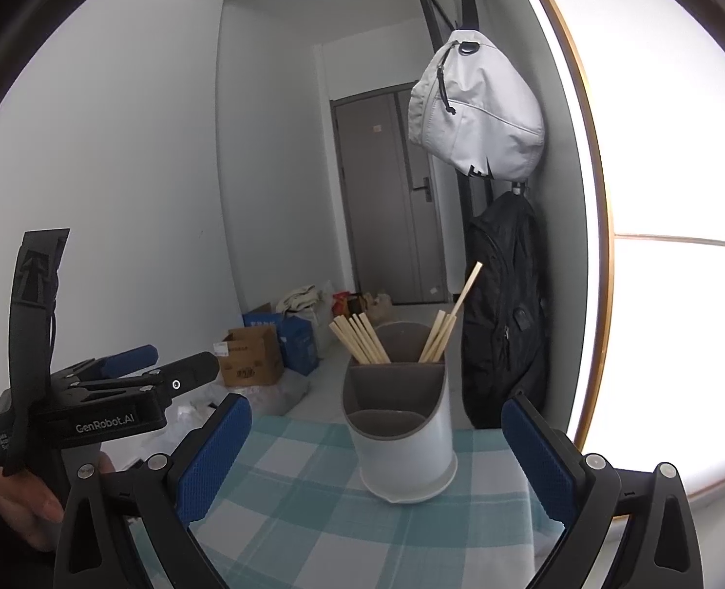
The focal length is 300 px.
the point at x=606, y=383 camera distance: 0.284 metres.
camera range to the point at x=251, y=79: 1.520 metres.
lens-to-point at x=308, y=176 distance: 2.238 metres.
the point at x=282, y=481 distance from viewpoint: 0.324 metres.
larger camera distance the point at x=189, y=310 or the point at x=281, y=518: The point at x=189, y=310.
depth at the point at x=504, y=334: 0.451 metres.
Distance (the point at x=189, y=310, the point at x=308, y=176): 1.502 metres.
